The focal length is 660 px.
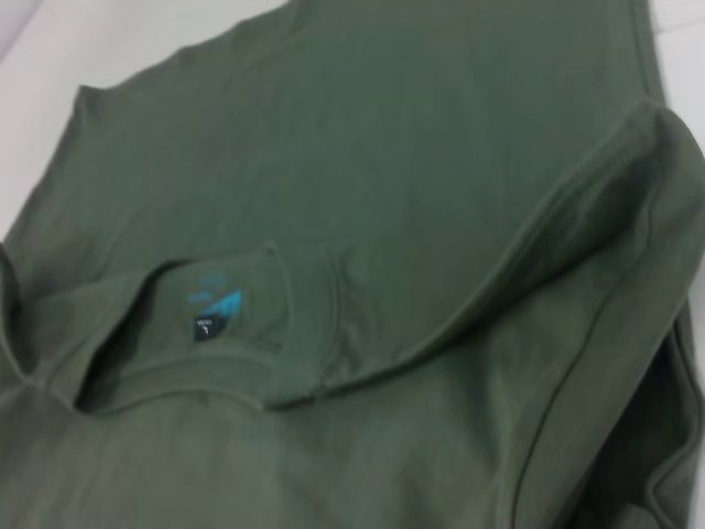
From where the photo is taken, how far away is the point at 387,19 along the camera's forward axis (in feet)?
1.49

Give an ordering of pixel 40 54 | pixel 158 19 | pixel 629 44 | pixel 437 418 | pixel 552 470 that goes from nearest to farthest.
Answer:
pixel 552 470 < pixel 437 418 < pixel 629 44 < pixel 158 19 < pixel 40 54

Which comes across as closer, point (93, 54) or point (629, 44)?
point (629, 44)

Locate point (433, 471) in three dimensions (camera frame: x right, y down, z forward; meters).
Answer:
(0.027, 0.073, 0.241)

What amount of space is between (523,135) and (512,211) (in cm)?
4.7

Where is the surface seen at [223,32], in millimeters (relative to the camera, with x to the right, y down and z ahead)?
(-120, -207, 594)

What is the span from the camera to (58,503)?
0.35m

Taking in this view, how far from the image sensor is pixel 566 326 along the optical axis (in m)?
0.24

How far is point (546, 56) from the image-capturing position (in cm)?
34.4

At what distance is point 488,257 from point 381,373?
6.7cm

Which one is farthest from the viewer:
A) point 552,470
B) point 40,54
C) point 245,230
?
point 40,54

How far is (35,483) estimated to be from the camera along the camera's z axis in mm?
369

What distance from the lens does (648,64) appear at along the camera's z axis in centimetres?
30.3

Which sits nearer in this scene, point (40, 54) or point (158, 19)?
point (158, 19)

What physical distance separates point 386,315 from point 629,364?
0.11 m

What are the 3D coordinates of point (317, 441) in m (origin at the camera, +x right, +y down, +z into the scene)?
(-0.017, 0.073, 0.280)

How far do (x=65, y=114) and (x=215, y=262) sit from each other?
404 mm

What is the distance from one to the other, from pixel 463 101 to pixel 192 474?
0.23 metres

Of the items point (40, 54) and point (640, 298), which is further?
point (40, 54)

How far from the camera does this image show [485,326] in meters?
0.26

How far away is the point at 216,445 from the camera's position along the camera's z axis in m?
0.31

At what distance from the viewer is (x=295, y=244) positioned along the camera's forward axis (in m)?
0.36

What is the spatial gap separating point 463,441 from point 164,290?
233mm
